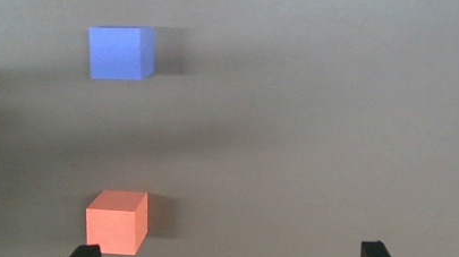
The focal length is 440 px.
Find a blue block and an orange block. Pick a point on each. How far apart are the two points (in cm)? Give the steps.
Blue block: at (120, 50), depth: about 50.4 cm
Orange block: at (118, 213), depth: about 54.8 cm
Difference in the image plane: about 20.1 cm
Depth difference = 54.8 - 50.4 = 4.4 cm
Total distance = sqrt(difference in the image plane^2 + depth difference^2) = sqrt(20.1^2 + 4.4^2) = 20.6 cm
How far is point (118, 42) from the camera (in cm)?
50.3
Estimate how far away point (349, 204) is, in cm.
60.6
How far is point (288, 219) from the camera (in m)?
0.61
